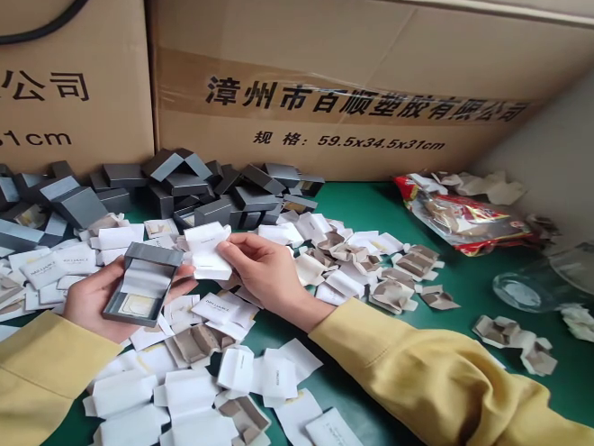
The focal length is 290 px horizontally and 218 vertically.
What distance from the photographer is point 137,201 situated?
1.263 ft

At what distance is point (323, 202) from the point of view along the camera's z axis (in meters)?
0.601

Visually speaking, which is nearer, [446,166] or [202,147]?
[202,147]

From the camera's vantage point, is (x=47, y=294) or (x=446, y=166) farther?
(x=446, y=166)

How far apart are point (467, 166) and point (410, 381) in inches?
21.73

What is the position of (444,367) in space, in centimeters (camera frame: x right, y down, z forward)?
(12.0, 16.4, 27.7)

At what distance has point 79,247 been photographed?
11.26 inches

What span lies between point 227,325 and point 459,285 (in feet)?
1.103

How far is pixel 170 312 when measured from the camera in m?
0.277

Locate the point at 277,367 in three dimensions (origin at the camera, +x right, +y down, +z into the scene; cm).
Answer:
(-1.9, 18.4, 27.1)

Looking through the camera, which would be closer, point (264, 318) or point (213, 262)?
point (213, 262)

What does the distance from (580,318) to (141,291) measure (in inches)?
21.57

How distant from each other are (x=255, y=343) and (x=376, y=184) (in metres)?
0.457

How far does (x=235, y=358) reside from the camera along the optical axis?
0.249 metres

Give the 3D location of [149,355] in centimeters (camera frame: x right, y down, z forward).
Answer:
(-13.9, 16.9, 24.1)

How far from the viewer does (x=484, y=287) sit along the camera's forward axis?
47.8 cm

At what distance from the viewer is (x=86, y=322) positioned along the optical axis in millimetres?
192

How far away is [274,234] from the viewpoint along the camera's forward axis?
0.395m

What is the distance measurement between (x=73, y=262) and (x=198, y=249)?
0.466 feet

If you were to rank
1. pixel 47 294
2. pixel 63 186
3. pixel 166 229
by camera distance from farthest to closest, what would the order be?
pixel 166 229 > pixel 63 186 > pixel 47 294

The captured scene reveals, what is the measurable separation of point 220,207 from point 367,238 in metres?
0.240

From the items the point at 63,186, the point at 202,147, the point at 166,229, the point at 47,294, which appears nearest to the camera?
the point at 47,294

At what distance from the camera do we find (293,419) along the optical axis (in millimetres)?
249
